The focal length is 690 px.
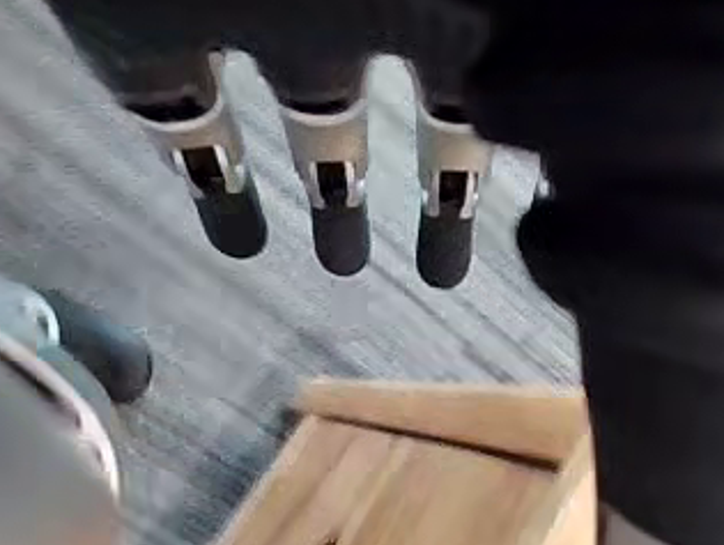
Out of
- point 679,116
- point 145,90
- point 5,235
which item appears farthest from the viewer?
point 5,235

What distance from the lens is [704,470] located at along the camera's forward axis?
5.6 cm

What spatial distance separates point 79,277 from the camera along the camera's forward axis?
561mm

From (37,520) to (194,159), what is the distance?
0.302ft

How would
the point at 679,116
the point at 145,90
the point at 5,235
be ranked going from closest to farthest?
the point at 679,116 < the point at 145,90 < the point at 5,235

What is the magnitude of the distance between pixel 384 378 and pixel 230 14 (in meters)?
0.57

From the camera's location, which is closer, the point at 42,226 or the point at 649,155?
the point at 649,155

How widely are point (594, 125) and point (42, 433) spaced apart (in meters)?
0.08

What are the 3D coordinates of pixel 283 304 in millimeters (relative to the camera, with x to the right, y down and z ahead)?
(-68, 29, 611)

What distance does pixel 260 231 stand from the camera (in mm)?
186

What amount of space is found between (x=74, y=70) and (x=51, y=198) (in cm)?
9.9

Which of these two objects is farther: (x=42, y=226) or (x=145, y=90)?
(x=42, y=226)

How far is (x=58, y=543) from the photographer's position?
9.4 centimetres

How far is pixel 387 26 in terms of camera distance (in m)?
0.07

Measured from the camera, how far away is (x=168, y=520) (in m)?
0.56

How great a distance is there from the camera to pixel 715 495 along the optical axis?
56 mm

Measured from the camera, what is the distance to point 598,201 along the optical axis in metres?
0.06

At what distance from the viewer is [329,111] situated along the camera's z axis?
15.9 cm

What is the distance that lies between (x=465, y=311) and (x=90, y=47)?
0.59m

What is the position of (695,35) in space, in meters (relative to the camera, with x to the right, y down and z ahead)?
(0.021, -0.015, 0.046)

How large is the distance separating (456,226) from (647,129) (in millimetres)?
129

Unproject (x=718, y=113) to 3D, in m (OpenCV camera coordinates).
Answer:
(0.023, -0.010, 0.046)
